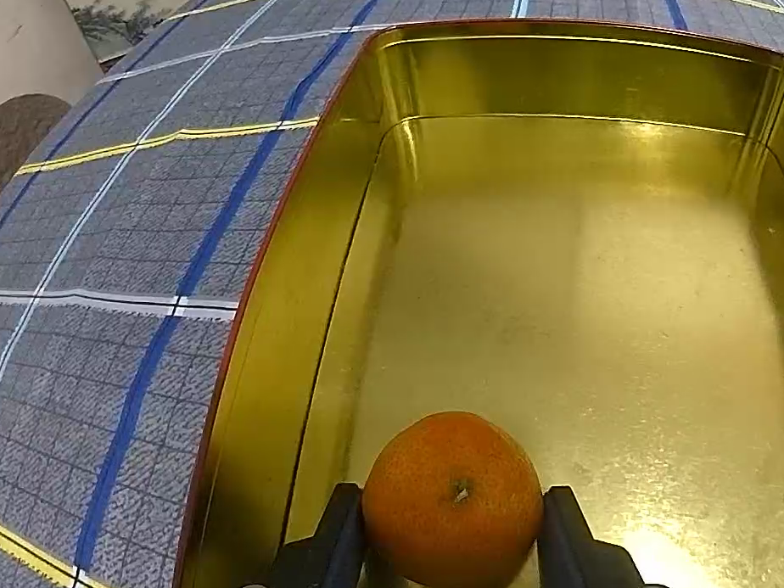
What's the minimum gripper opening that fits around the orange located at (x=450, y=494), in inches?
1.5 in
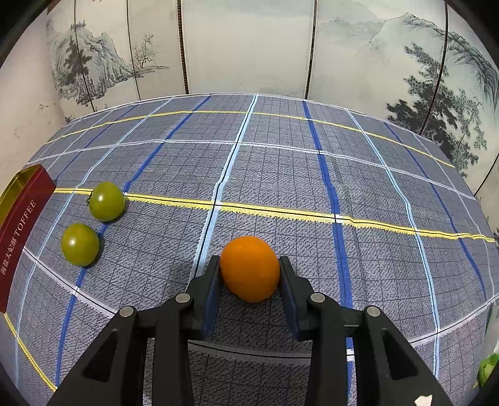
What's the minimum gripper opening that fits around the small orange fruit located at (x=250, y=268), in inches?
1.3 in
